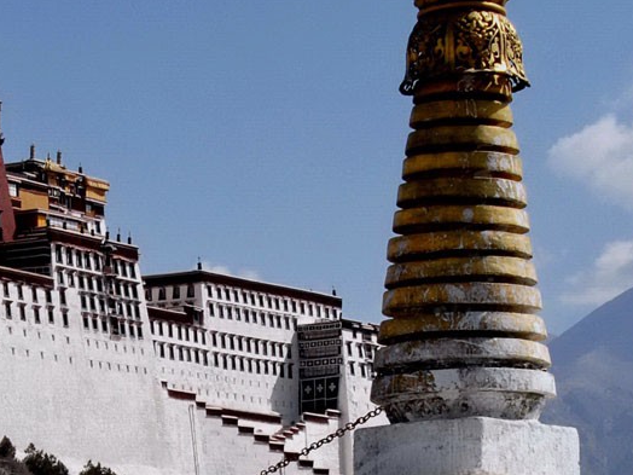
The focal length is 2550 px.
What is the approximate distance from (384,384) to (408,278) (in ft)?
2.60

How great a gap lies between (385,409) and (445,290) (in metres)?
0.99

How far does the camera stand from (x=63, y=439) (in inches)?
3080

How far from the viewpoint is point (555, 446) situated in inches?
727

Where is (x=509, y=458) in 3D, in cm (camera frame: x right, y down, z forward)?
(135, 155, 1814)

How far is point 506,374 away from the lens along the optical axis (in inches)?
721

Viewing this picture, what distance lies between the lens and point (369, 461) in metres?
18.5

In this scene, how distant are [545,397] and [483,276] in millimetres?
989

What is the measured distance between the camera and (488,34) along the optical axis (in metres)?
18.9

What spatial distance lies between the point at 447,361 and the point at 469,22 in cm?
252

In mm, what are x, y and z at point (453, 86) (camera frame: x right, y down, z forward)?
(1004, -1112, 18951)

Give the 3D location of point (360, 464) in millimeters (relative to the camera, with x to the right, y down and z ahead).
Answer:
(317, 1649, 18650)

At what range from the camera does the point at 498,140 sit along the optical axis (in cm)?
1894

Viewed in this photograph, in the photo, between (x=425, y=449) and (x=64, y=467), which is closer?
(x=425, y=449)

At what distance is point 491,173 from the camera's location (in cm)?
1889

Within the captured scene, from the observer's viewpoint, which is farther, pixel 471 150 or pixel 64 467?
pixel 64 467

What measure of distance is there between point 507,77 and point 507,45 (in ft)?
0.79

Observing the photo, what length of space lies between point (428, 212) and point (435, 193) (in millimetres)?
148

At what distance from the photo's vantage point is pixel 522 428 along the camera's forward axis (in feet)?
59.9

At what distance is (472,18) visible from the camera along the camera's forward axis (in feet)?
62.0

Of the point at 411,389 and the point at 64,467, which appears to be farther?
the point at 64,467
